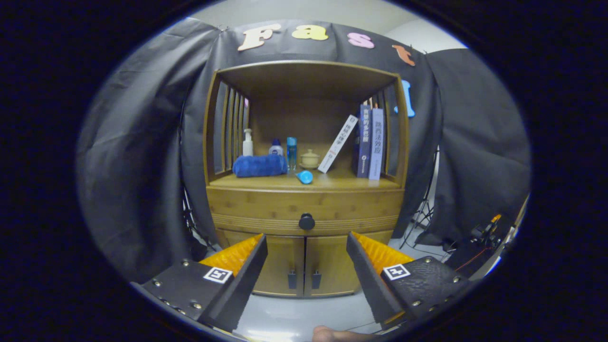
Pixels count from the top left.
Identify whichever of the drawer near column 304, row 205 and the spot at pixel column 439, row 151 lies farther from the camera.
Between the drawer near column 304, row 205 and the spot at pixel column 439, row 151, the greater distance from the camera belongs to the spot at pixel column 439, row 151.
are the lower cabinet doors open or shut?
both of the lower doors are shut.
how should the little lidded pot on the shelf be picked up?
grip it gently around the body rather than by the lid, since the lid could come off.
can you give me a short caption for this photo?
a two-jawed gripper faces a wooden cabinet holding books, bottles and other small items.
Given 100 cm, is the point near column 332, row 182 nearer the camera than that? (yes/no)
Yes.
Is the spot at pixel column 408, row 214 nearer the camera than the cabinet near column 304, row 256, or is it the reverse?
From the camera's viewpoint, the closer of the spot at pixel column 408, row 214 and the cabinet near column 304, row 256 is the cabinet near column 304, row 256.
